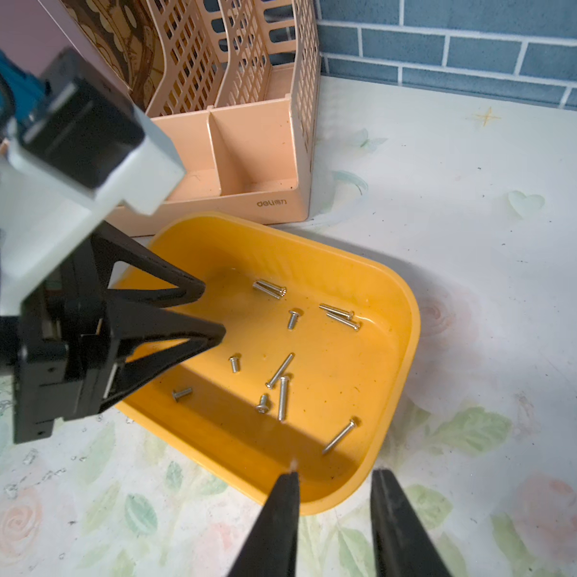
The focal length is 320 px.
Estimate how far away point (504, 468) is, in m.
0.231
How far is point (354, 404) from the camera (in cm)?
26.4
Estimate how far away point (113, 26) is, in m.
0.336
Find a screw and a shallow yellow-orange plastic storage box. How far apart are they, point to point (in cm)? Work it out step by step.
Screw: at (352, 423), depth ≈ 25.3 cm
Shallow yellow-orange plastic storage box: at (349, 369), depth ≈ 27.9 cm
Offset in the image plane ≈ 3.4 cm
Depth offset = 27.9 − 25.3 = 2.6 cm
Total distance = √(offset in the image plane² + depth offset²) = √(3.4² + 2.6²) = 4.3 cm
